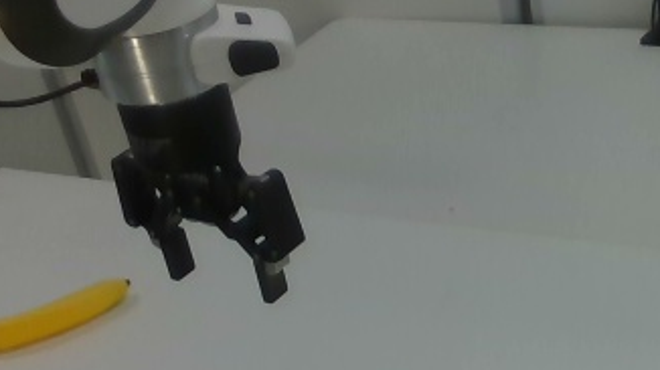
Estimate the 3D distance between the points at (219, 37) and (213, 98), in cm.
4.8
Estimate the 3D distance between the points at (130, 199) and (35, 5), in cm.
25.3
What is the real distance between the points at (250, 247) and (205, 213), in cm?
3.9
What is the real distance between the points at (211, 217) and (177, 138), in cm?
6.9
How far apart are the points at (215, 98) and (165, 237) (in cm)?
14.6
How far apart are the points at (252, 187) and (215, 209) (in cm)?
4.3
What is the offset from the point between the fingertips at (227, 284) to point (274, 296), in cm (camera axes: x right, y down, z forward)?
4.1, 0.9, -3.2
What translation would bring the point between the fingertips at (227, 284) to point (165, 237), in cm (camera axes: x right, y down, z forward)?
-4.6, -3.5, -0.4
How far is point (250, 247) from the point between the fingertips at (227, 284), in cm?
6.9
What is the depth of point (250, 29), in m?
0.812
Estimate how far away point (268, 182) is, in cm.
84.7
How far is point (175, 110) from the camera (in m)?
0.821
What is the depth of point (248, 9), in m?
0.846
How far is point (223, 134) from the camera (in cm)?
84.3
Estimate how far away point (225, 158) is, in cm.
84.9
